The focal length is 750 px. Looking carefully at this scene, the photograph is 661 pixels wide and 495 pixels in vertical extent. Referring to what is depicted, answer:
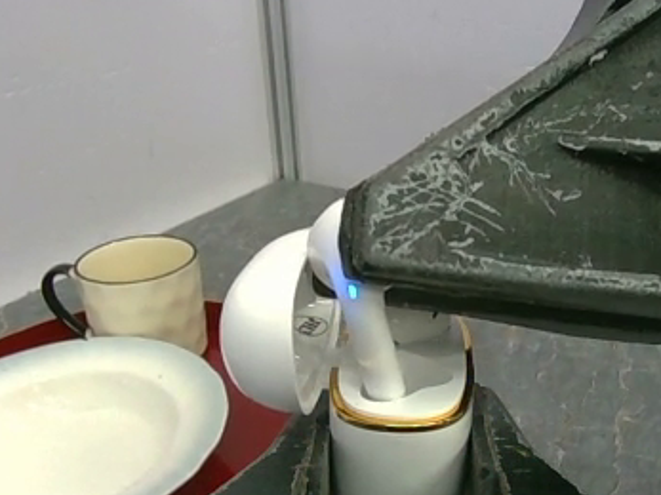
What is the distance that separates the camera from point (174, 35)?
2.883ft

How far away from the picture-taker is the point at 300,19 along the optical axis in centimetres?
97.3

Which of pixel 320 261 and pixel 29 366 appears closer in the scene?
pixel 320 261

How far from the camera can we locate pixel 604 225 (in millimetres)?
109

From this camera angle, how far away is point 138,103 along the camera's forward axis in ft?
2.799

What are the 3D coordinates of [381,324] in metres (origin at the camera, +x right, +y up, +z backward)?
(0.007, -0.011, -0.107)

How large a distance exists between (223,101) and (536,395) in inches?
22.97

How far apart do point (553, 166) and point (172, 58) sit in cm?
82.4

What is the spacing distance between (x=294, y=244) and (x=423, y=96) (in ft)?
2.619

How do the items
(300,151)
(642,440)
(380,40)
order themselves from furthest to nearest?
(300,151)
(380,40)
(642,440)

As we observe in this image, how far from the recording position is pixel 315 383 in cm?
12.1

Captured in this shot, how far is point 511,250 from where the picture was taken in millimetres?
104

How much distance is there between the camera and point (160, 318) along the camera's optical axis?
0.557 m

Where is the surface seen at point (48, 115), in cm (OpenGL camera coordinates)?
(-27.1, 12.6, -77.0)

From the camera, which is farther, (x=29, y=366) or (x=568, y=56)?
(x=29, y=366)

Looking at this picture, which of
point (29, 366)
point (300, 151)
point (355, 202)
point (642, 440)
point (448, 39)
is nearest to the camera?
point (355, 202)

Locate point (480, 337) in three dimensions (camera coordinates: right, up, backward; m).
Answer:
(0.127, -0.076, -0.617)

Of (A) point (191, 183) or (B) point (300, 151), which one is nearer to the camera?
(A) point (191, 183)

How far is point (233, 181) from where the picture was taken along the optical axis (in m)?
1.001

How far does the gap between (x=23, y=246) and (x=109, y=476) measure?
0.378m

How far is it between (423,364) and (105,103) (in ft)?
2.520

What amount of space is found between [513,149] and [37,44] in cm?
72.7

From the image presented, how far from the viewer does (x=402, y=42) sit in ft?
2.942
